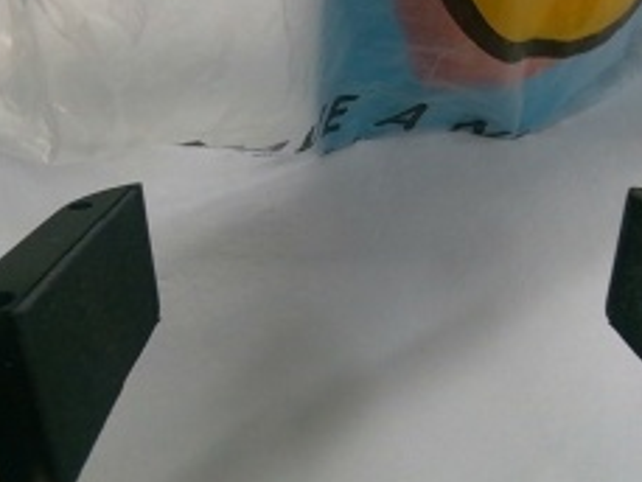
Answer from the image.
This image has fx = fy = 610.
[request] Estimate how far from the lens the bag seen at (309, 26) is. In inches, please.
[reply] about 5.7 in
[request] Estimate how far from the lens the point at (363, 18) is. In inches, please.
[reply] about 5.7 in
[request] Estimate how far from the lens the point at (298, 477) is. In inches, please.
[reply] about 5.3 in
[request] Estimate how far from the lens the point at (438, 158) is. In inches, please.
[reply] about 7.3 in
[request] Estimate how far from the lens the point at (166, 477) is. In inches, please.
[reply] about 5.3 in
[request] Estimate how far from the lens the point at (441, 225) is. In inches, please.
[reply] about 6.7 in
